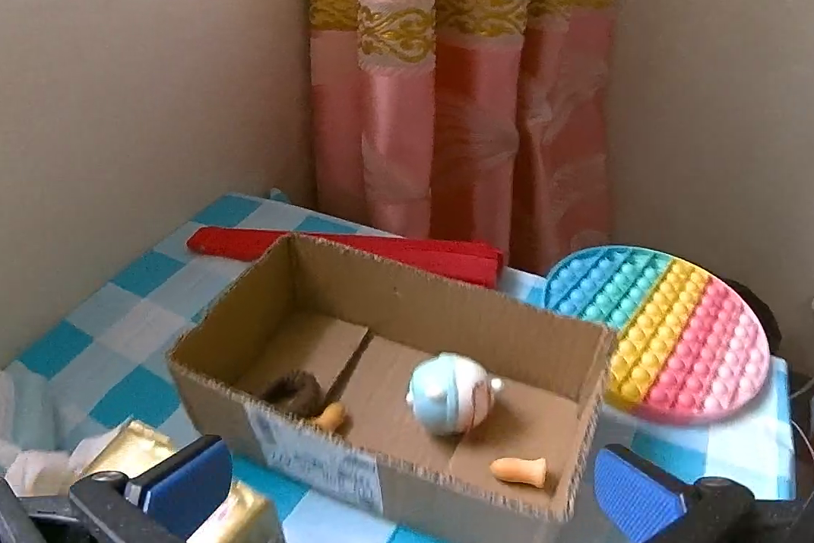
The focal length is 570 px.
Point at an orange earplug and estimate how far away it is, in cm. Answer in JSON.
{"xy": [521, 471], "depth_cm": 30.5}
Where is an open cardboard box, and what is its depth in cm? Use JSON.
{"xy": [557, 336], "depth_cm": 33.1}
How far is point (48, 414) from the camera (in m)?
0.309
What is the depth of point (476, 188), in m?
0.633
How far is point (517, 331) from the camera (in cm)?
34.1
